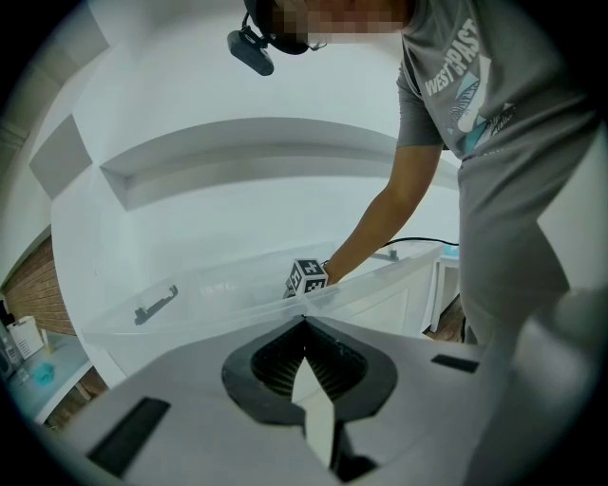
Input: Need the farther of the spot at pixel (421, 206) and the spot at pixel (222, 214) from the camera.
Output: the spot at pixel (421, 206)
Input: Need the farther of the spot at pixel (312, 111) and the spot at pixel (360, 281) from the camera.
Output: the spot at pixel (312, 111)
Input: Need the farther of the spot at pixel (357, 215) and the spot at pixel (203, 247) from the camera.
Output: the spot at pixel (357, 215)
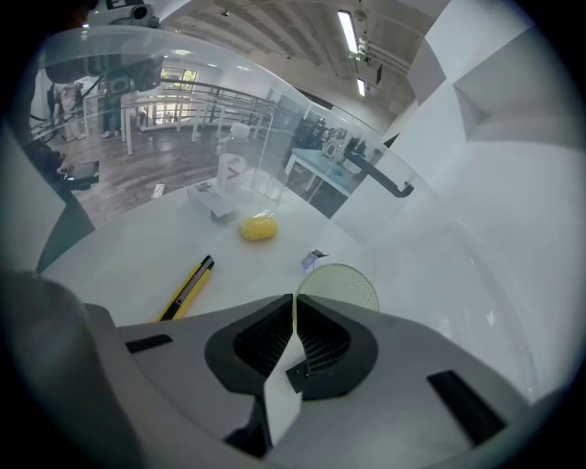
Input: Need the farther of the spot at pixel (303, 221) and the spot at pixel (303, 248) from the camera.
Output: the spot at pixel (303, 221)
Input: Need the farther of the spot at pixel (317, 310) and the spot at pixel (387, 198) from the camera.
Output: the spot at pixel (387, 198)
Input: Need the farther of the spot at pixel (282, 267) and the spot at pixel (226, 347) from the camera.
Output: the spot at pixel (282, 267)
